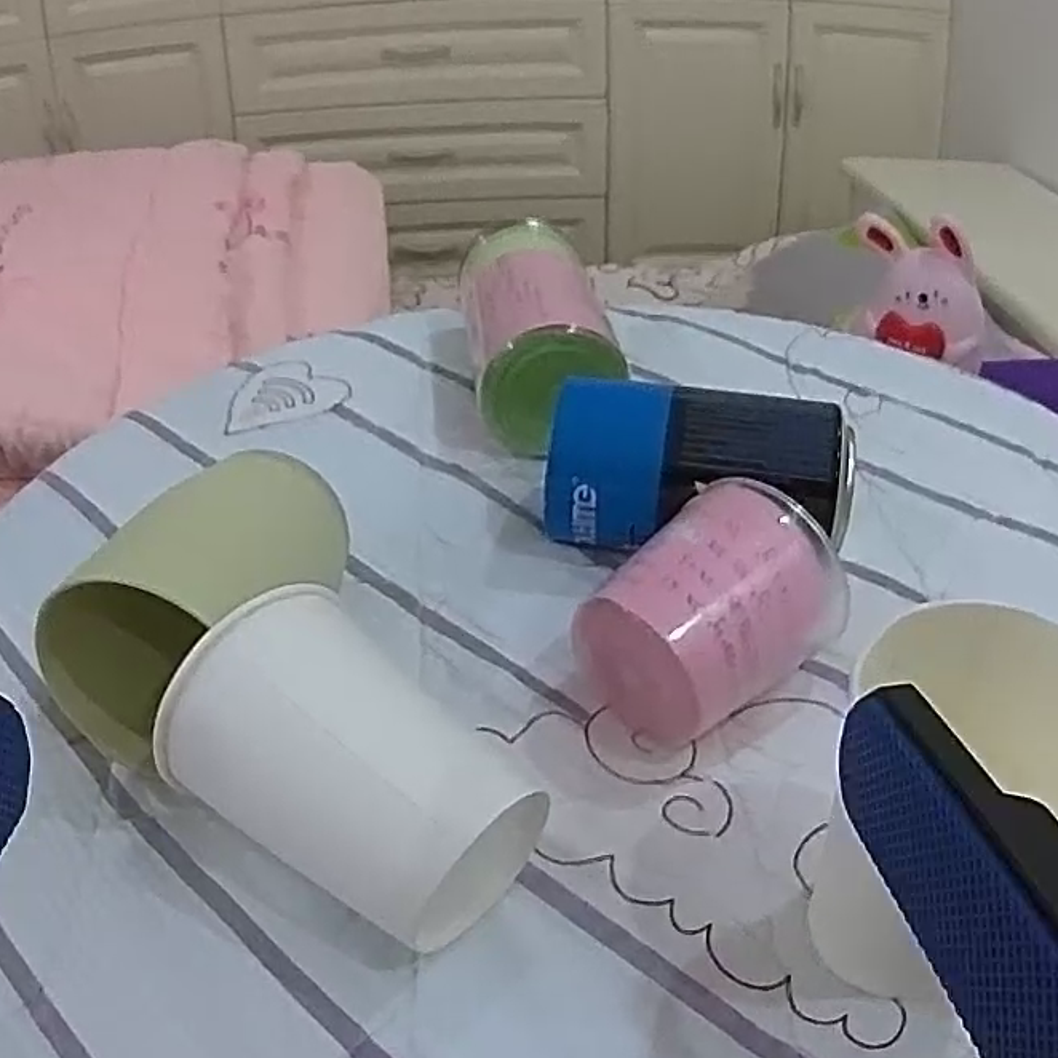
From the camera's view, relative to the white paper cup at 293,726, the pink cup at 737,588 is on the right.
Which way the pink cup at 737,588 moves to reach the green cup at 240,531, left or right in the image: left.
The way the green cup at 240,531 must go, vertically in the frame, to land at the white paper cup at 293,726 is down.
